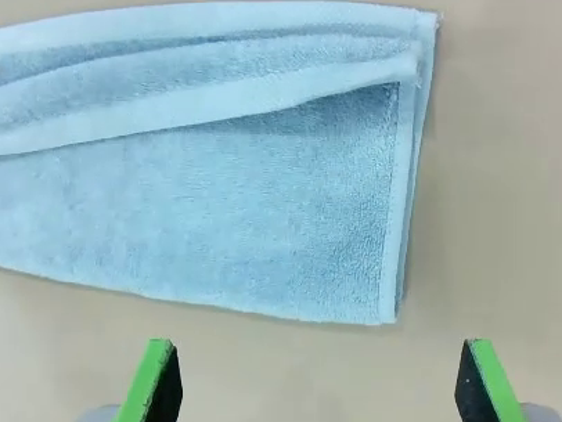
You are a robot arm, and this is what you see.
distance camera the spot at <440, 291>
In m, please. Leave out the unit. 0.250
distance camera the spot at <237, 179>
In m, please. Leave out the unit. 0.268
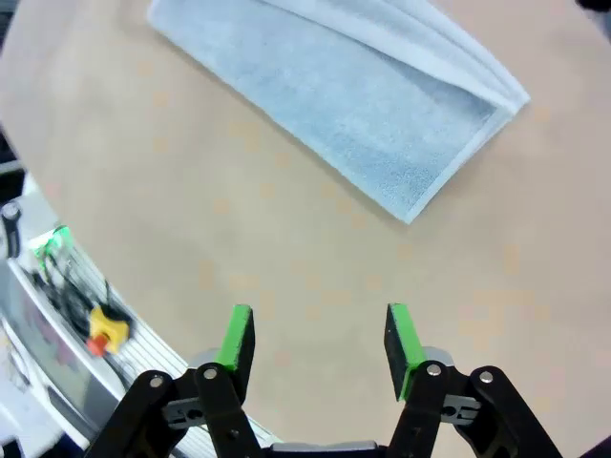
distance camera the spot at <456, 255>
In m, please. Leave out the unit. 0.287
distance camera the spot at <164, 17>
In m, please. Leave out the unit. 0.300
